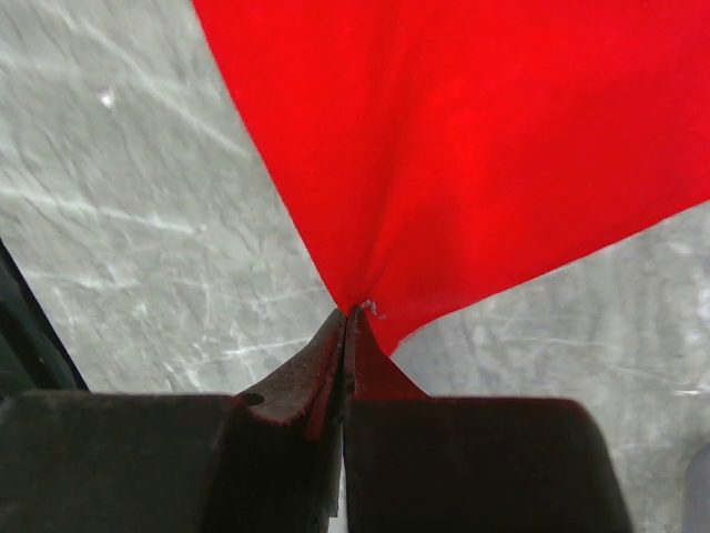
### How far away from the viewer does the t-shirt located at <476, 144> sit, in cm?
approximately 14.9 centimeters

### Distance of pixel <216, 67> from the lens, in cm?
approximately 14.8 centimeters

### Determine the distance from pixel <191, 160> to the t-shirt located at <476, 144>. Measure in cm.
approximately 10.4 centimeters

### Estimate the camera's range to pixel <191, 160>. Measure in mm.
approximately 162 millimeters

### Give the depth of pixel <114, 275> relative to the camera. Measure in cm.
approximately 18.7 centimeters

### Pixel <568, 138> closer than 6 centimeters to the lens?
no

